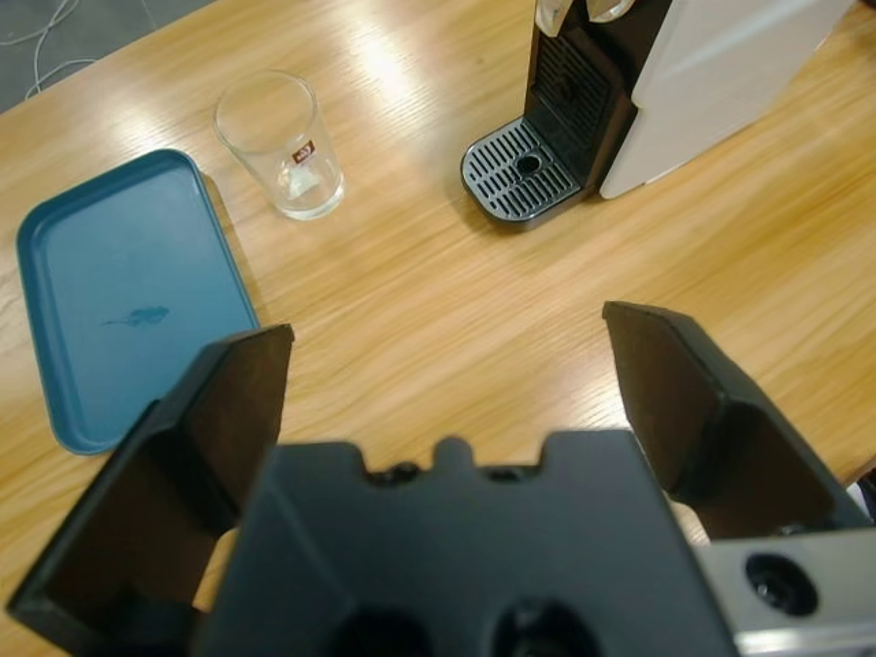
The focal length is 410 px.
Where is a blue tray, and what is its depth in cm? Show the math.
Pixel: (132, 279)
Endpoints: (33, 339), (232, 260)
Apparent size = sqrt((232 - 33)**2 + (339 - 260)**2) = 214 px
True size ~ 17.1 cm
Depth = focal length * true size / apparent size = 410 * 17.1 / 214 = 32.8 cm
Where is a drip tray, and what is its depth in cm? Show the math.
Pixel: (515, 177)
Endpoints: (484, 136), (546, 216)
Apparent size = sqrt((546 - 484)**2 + (216 - 136)**2) = 101 px
True size ~ 8.6 cm
Depth = focal length * true size / apparent size = 410 * 8.6 / 101 = 34.9 cm
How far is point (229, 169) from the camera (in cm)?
36.8
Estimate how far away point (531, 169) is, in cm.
32.9
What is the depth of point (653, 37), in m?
0.202
